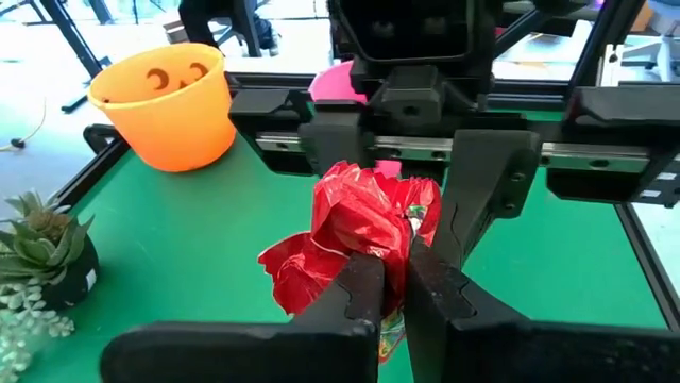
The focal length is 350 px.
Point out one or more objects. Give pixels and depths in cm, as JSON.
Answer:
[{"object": "green table", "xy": [191, 222], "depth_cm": 44.6}, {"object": "crumpled red candy packet", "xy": [366, 230], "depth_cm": 9.9}]

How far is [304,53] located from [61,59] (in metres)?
2.288

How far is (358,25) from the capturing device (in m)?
0.135

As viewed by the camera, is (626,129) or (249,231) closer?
(626,129)

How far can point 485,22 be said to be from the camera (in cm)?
12.9

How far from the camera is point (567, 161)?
14.0 cm

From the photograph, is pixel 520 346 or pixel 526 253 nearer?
pixel 520 346

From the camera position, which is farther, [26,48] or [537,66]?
[26,48]

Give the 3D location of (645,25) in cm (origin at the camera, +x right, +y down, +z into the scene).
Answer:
(190.5, -107.1, 214.9)

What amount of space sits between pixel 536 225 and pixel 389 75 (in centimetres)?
33.5

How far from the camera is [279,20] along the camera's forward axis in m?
3.196

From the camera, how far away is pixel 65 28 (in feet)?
7.919

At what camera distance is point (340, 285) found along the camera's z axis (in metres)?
0.072

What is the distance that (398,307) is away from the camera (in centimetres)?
7.9

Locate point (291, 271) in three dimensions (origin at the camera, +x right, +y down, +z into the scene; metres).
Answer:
(-0.018, 0.027, 0.120)

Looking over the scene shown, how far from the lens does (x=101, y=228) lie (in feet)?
1.487

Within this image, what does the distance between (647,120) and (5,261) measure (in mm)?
460

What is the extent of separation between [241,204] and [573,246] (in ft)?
1.325
